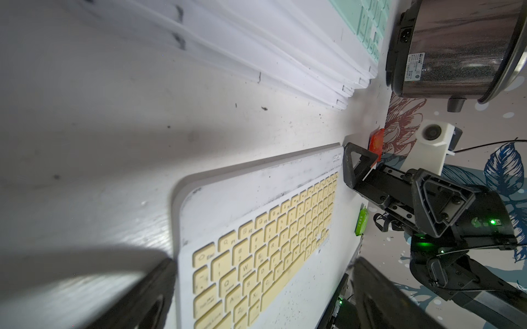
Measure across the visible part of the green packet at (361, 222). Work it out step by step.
Physical size: about 7.8 cm
Edge pixels: (358, 235), (365, 207)
Size in pixels = sqrt((365 - 358)^2 + (235 - 207)^2) = 29 px
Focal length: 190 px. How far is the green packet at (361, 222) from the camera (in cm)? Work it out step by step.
Depth = focal length * physical size / size in pixels = 190 * 7.8 / 29 = 51.1 cm
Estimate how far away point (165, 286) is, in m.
0.09
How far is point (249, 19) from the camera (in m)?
0.07
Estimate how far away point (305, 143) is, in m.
0.18
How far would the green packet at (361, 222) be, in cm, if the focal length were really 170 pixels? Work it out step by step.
Depth = focal length * physical size / size in pixels = 170 * 7.8 / 29 = 45.7 cm
